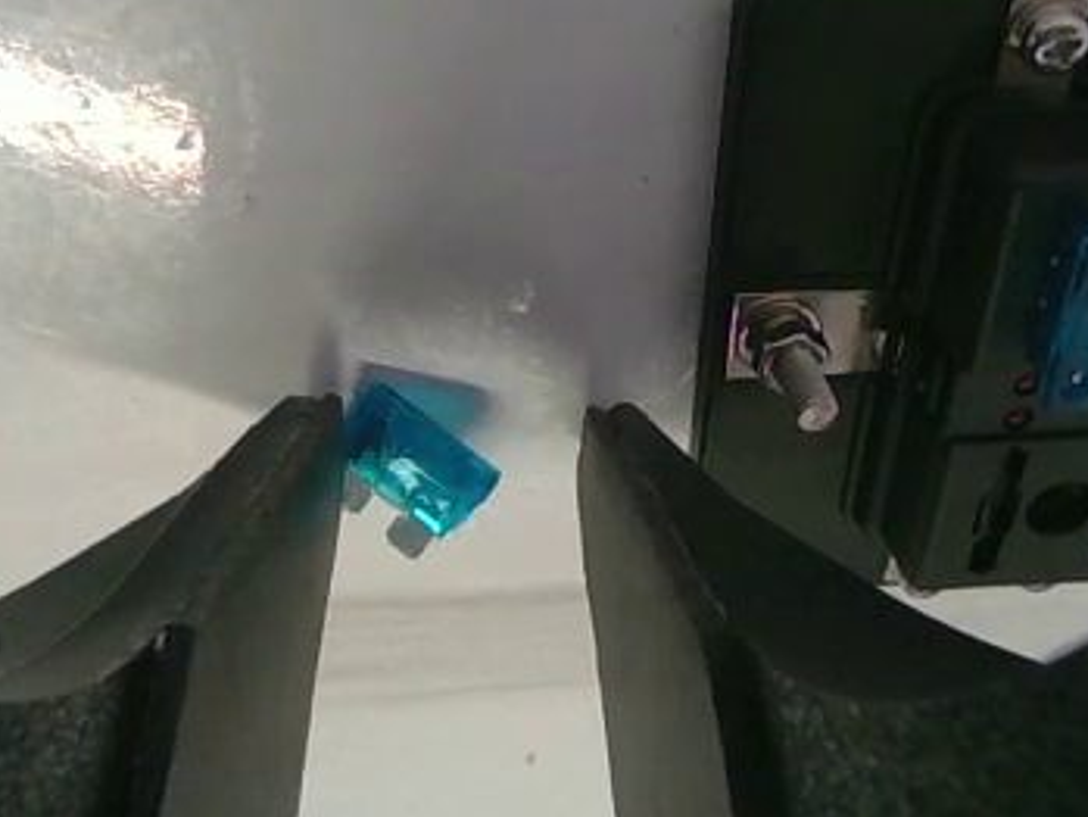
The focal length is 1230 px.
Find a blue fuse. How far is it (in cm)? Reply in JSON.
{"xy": [406, 456], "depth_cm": 14.8}
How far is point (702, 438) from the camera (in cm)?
15.1
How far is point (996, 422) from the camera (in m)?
0.132
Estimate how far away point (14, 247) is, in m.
0.136
